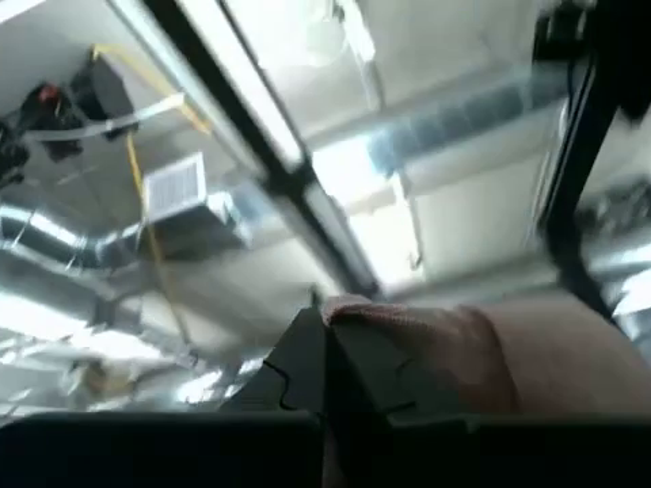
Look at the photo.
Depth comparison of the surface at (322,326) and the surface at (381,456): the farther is the surface at (322,326).
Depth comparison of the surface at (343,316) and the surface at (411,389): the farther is the surface at (343,316).
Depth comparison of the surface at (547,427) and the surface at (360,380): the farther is the surface at (360,380).
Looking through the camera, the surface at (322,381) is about 67 millimeters away.
